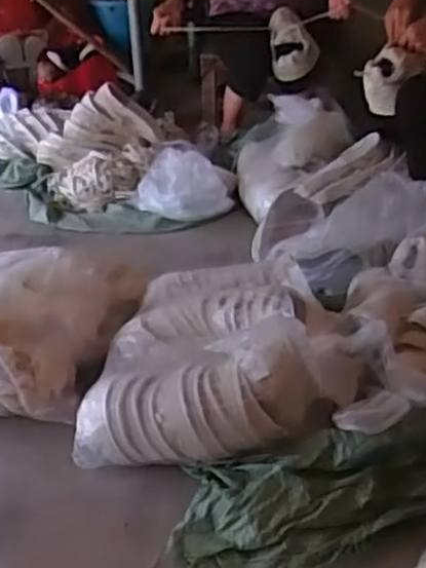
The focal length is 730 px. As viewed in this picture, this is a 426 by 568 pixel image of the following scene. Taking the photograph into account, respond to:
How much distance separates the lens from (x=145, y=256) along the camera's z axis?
215.3 cm

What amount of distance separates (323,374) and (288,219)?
0.648 meters

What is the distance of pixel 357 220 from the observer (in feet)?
5.427

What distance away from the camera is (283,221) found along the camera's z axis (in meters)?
1.880

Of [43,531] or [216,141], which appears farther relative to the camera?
[216,141]

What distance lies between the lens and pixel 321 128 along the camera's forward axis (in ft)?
7.072

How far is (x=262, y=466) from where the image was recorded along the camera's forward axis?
1182 mm

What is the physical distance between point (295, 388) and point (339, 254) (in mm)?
626

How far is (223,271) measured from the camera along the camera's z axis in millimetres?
1497

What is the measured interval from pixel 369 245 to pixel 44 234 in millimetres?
970

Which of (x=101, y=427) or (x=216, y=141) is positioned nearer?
(x=101, y=427)

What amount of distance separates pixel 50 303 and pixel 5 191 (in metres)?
1.047

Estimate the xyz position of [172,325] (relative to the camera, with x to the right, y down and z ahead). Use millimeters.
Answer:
(-74, 78, 1363)

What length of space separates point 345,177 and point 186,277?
1.642ft

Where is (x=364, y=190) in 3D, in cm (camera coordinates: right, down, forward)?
(34.0, -20.6, 165.6)

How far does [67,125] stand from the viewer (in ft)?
7.968

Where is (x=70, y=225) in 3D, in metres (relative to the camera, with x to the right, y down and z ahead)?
(-0.416, -0.167, 2.177)

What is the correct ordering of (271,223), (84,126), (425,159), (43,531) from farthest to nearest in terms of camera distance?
(84,126), (271,223), (425,159), (43,531)

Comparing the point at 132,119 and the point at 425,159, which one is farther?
the point at 132,119

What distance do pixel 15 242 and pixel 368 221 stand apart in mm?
1026

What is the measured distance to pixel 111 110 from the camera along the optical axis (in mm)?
2396

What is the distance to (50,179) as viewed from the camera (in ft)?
7.759

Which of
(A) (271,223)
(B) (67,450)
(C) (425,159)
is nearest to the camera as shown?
(B) (67,450)
